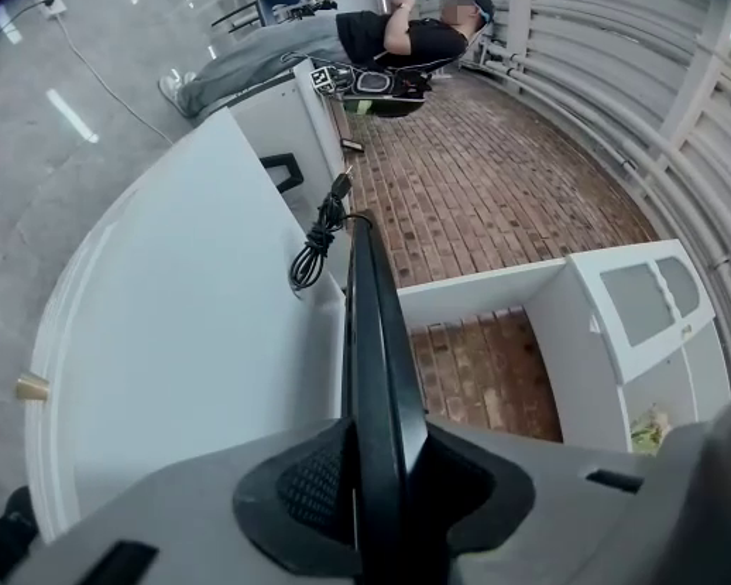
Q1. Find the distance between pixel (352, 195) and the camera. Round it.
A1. 103cm

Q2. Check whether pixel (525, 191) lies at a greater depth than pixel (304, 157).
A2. yes

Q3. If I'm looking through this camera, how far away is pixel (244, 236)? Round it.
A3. 14cm

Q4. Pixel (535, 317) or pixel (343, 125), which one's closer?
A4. pixel (535, 317)

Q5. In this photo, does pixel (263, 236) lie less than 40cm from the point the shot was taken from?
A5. yes

